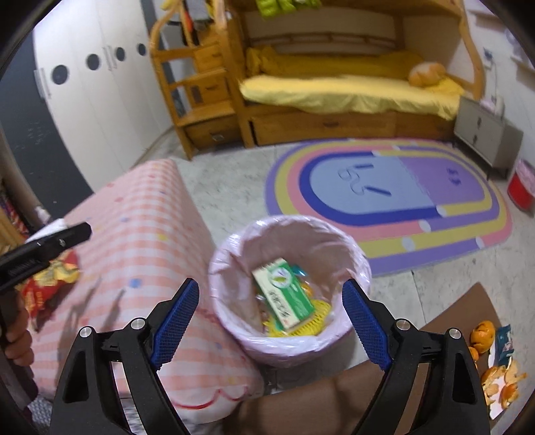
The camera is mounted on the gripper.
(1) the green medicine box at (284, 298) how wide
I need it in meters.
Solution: 0.084 meters.
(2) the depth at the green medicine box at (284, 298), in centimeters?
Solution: 43.8 centimeters.
